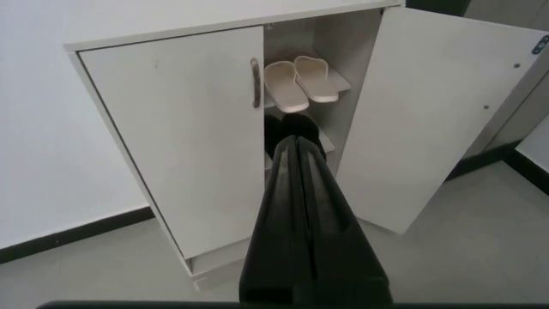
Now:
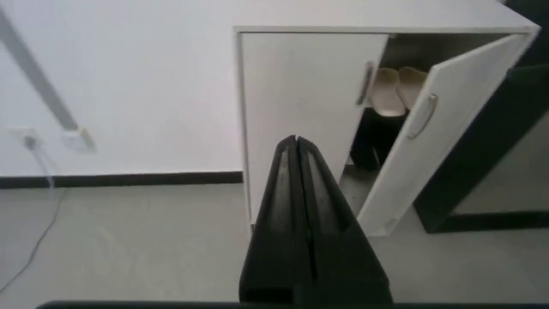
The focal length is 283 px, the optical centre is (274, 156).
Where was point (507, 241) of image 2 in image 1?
[437, 200]
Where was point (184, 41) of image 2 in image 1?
[40, 70]
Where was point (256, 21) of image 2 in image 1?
[91, 34]
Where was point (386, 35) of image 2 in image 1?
[262, 27]
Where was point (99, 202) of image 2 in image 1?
out of view
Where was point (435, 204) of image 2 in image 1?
hidden
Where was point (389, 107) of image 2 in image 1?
[293, 102]
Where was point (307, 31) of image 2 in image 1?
[164, 35]
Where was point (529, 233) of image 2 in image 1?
[453, 187]
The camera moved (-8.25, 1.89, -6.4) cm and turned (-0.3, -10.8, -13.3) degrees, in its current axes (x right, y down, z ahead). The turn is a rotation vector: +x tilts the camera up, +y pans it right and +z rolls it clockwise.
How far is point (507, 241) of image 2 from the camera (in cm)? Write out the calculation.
In image 1: (437, 200)
Lens distortion: small
Corrected for the turn = (437, 200) rotated by (0.3, 10.8, 13.3) degrees = (500, 252)
Parallax in y = 252 − 241 = 11 px
Pixels from centre = 252 − 156 = 96 px
Depth = (focal length × move down − pixels from centre × move ahead) ÷ parallax = (283 × 1.89 − 96 × (-6.4)) ÷ 11 = (534.87 − (-614.4)) ÷ 11 = 1149.27 ÷ 11 = 104.5 cm
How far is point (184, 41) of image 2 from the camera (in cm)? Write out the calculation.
In image 1: (40, 70)
Lens distortion: small
Corrected for the turn = (40, 70) rotated by (0.3, 10.8, 13.3) degrees = (140, 38)
Parallax in x = 140 − 184 = -44 px
Pixels from centre = 140 − 274 = -134 px
Depth = (focal length × move right − pixels from centre × move ahead) ÷ parallax = (283 × (-8.25) − (-134) × (-6.4)) ÷ (-44) = (-2334.75 − 857.6) ÷ (-44) = -3192.35 ÷ (-44) = 72.6 cm
